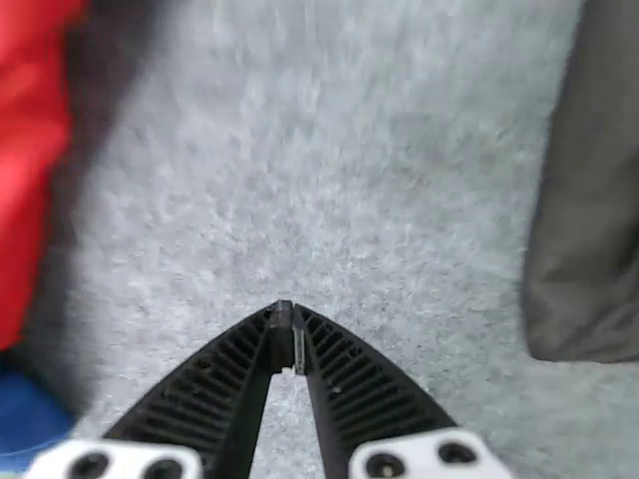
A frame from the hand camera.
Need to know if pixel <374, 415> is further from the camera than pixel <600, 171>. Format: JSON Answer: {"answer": false}
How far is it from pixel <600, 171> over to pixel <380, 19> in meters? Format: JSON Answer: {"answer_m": 0.098}
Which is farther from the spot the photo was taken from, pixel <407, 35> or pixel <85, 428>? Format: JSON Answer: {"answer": "pixel <85, 428>"}
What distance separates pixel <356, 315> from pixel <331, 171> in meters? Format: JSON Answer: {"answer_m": 0.063}
